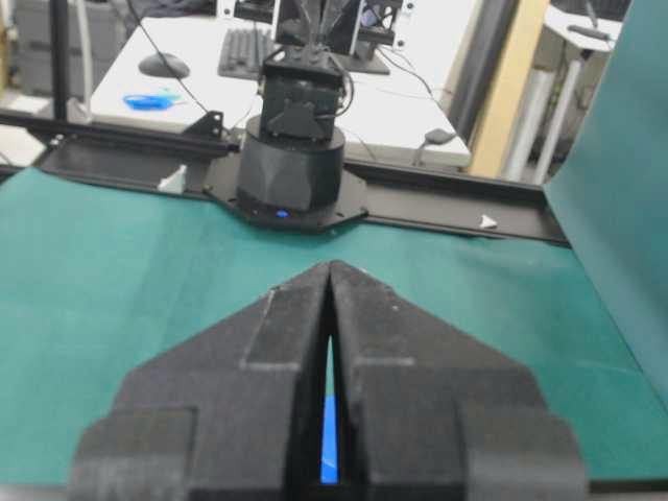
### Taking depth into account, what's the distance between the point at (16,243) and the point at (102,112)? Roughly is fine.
Around 46 centimetres.

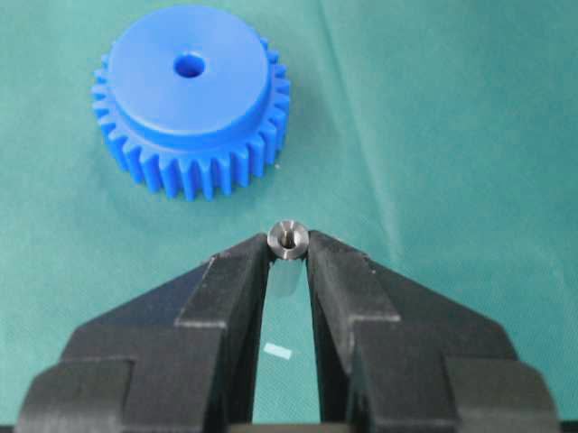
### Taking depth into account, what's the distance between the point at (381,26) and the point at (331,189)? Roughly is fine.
Around 9 centimetres.

